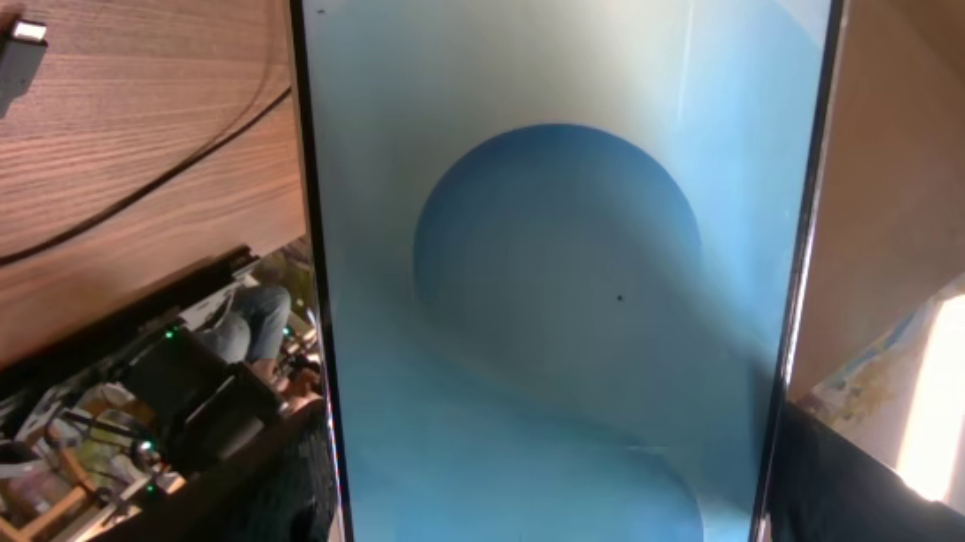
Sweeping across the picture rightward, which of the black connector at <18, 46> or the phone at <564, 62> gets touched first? the black connector
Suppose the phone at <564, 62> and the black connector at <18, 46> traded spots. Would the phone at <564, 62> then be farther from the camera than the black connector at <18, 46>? yes
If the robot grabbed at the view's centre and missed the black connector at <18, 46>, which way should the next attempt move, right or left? left
